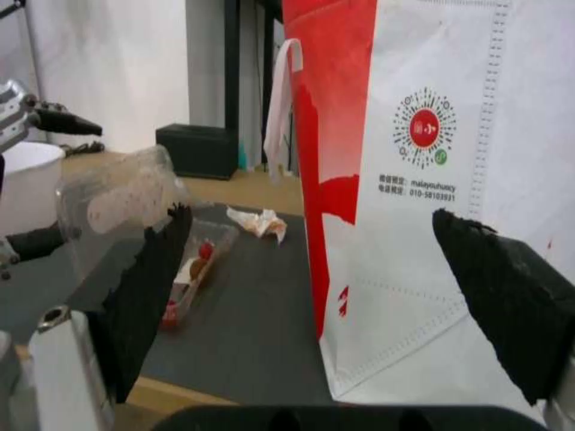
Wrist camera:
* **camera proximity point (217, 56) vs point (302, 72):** Point (302, 72)
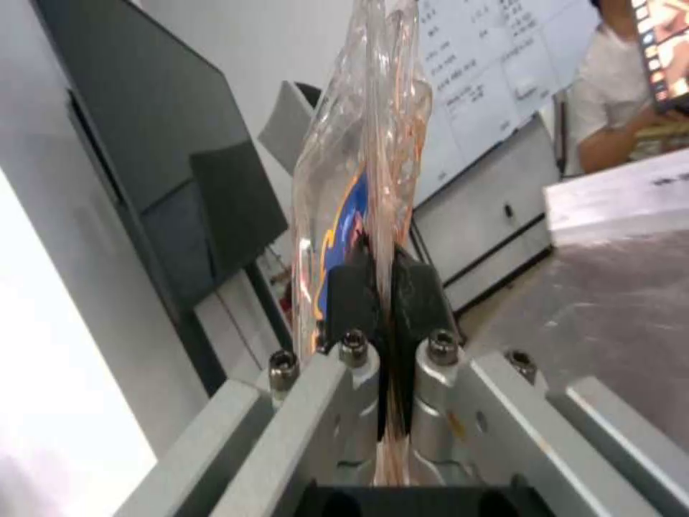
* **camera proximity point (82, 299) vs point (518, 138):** Point (82, 299)
